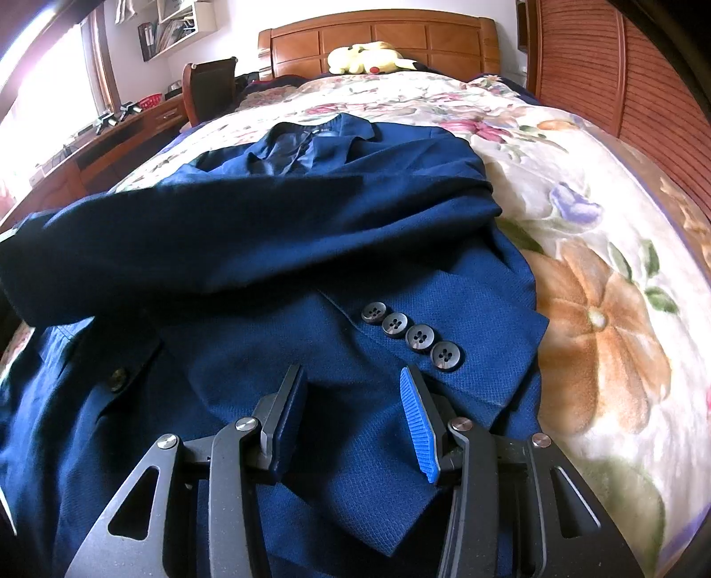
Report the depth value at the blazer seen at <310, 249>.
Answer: I'd estimate 0.139 m.
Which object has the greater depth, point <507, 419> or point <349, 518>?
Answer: It would be point <507, 419>.
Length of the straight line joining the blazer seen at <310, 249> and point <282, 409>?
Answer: Around 0.085 m, point to point.
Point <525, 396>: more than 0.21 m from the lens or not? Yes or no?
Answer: No
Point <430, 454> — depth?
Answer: It's 0.064 m away.
